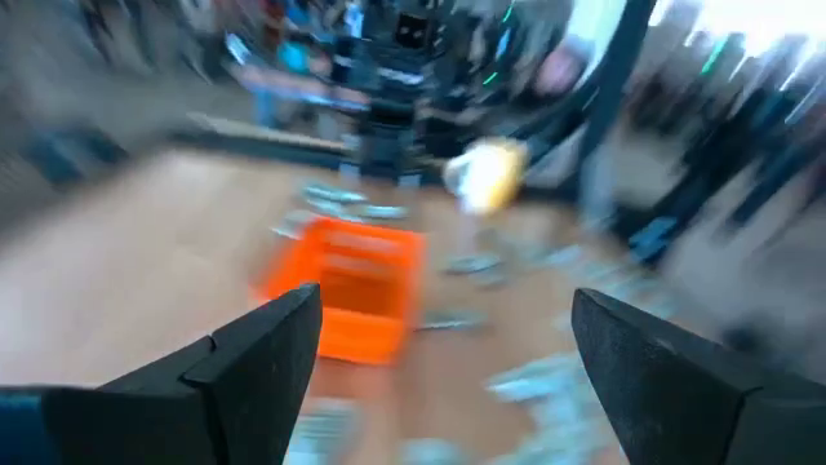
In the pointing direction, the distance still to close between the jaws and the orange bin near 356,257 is 30.9cm.
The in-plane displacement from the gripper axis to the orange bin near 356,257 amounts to 7.3cm to the left and 11.6cm down.
